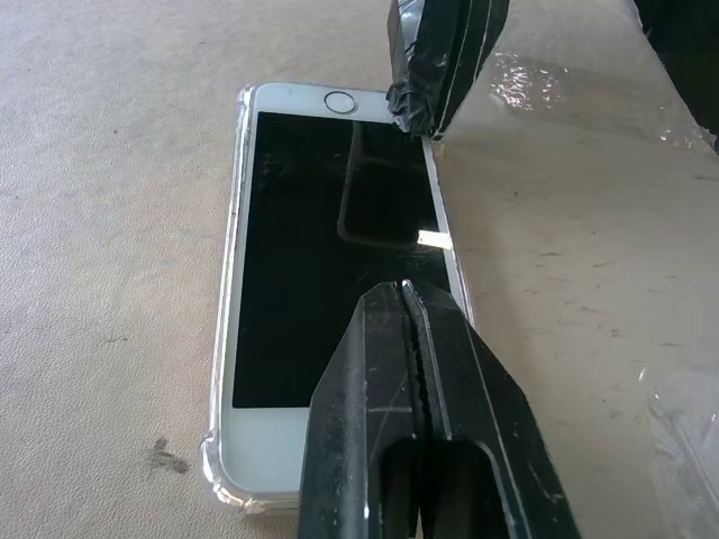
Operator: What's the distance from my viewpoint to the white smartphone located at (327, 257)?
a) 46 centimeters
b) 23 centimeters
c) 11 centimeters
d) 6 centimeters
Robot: c
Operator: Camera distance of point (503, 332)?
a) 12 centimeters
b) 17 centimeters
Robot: a
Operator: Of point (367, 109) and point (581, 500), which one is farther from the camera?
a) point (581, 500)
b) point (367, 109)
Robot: b
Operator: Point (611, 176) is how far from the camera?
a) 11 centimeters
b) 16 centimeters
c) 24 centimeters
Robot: b
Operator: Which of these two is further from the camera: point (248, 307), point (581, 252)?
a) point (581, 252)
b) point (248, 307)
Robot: a
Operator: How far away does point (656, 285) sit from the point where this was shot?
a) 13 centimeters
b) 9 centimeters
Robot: a
